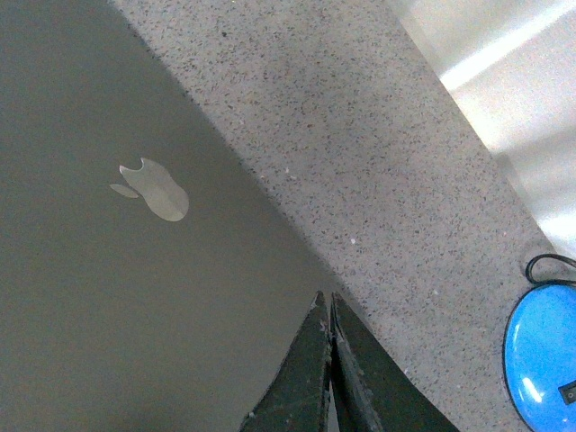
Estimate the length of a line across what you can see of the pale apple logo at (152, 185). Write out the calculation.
Real span ~ 4.8 cm
Opposite edges: (119, 166), (188, 207)
Apparent span = sqrt((188 - 119)**2 + (207 - 166)**2) = 80 px
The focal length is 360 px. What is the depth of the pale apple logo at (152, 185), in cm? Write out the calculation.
Distance = focal length * real span / apparent span = 360 * 4.8 / 80 = 21.6 cm
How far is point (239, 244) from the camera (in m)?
0.23
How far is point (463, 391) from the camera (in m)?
0.29
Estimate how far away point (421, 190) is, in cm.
30.3
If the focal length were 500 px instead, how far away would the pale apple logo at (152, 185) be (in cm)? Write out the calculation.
Distance = focal length * real span / apparent span = 500 * 4.8 / 80 = 30.0 cm
